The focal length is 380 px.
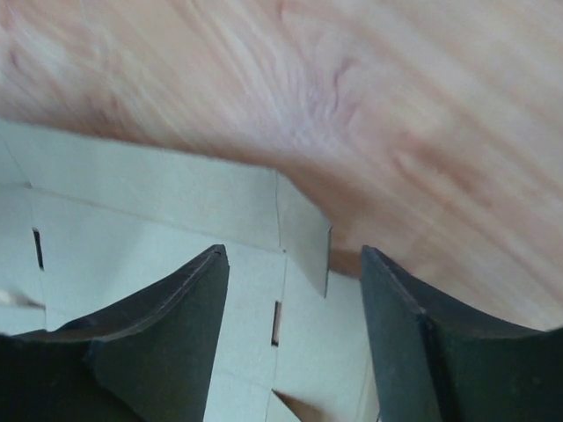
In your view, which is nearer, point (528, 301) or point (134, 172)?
point (528, 301)

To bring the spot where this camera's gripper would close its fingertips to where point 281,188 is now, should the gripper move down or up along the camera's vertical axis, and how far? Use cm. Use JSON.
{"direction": "up", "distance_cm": 2.8}

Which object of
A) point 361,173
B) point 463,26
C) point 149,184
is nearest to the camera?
point 463,26

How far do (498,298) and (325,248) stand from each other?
3.23 inches

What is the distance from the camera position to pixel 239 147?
19.5 centimetres

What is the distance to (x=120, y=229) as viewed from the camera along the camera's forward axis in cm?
23.6

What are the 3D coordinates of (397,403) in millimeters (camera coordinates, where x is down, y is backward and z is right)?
(48, -93, 29)

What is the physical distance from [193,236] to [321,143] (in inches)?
3.62

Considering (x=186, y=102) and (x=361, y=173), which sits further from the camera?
(x=186, y=102)

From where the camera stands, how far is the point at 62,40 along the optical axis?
0.218 meters

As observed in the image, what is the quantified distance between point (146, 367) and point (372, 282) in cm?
7.6

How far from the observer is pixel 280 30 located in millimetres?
174

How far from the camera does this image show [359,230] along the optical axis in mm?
184

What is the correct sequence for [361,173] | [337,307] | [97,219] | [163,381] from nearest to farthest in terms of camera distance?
[163,381]
[361,173]
[337,307]
[97,219]

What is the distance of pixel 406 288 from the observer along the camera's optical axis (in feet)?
0.311

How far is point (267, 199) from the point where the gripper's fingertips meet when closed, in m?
0.050

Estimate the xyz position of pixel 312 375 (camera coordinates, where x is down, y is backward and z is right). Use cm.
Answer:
(9.3, -21.3, 1.8)

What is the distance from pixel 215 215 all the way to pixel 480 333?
6.44 inches

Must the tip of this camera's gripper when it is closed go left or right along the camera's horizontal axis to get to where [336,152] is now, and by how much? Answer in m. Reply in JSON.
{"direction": "right", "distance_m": 0.027}

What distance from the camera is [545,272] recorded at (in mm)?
159

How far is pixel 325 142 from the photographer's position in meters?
0.179

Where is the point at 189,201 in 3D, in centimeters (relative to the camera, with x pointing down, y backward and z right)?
(-0.5, -21.2, -5.1)

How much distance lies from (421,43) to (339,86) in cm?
3.9

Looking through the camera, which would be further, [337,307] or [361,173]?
[337,307]

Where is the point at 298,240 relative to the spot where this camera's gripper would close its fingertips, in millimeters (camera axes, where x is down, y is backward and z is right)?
(-2, -41, 9)

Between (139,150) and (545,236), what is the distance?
0.677ft

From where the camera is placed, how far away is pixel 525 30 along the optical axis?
14.1cm
